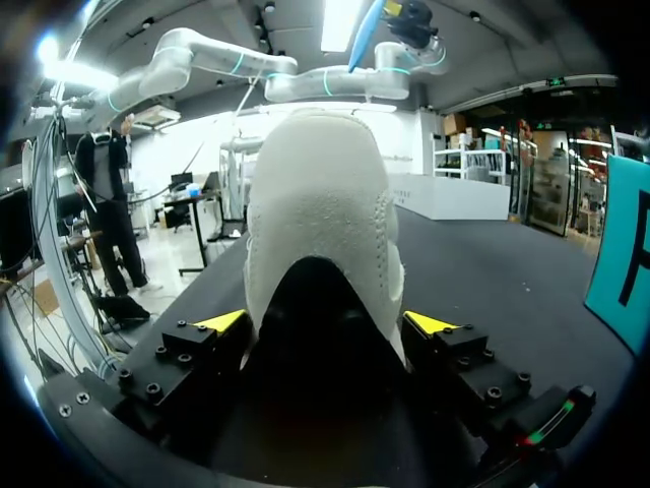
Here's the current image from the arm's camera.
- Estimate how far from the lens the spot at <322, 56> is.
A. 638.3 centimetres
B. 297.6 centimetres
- B.
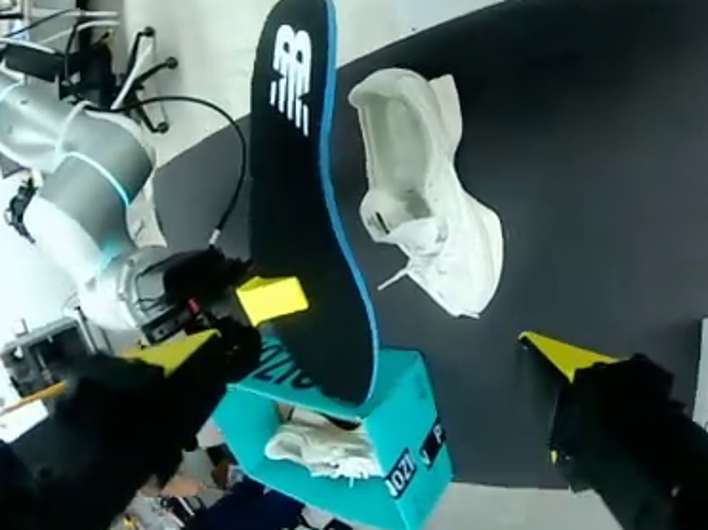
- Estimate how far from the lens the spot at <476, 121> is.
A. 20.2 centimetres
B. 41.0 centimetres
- B.
